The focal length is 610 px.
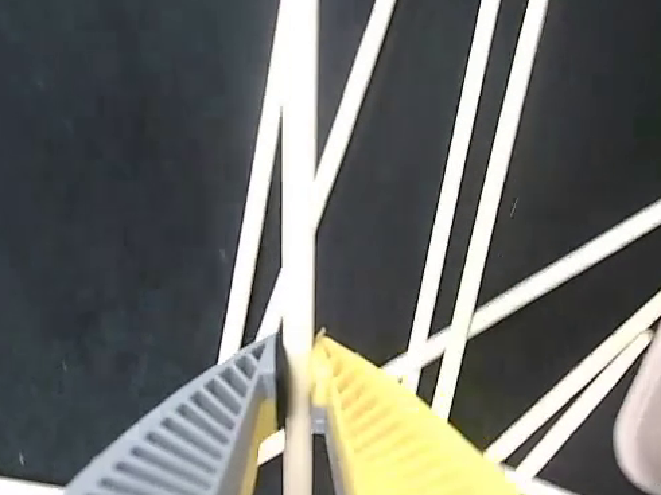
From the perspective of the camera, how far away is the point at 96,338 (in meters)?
0.203

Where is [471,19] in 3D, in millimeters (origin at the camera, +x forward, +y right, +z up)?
(209, 47, 77)

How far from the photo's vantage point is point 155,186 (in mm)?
206

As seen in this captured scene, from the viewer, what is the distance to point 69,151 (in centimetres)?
20.5

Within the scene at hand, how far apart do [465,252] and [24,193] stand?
14.9cm

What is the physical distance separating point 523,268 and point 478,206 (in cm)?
2.5

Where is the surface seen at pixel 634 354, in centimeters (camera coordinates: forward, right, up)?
(20.5, 10.1, -3.6)

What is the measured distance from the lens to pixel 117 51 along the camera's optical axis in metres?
0.206

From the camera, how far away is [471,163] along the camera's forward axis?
207 mm

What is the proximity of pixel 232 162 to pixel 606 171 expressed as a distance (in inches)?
4.94

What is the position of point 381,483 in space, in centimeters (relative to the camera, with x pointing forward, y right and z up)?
(9.2, 0.8, -3.6)

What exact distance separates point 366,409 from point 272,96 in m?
0.127

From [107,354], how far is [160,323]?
0.068 feet

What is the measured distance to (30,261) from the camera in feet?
0.669

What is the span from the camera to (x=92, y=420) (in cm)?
20.2

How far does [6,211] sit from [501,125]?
16.9 centimetres

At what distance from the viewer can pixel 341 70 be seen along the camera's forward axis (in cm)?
20.7

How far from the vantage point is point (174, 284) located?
0.671ft

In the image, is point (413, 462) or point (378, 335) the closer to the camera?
point (413, 462)

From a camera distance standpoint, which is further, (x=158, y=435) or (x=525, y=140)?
(x=525, y=140)
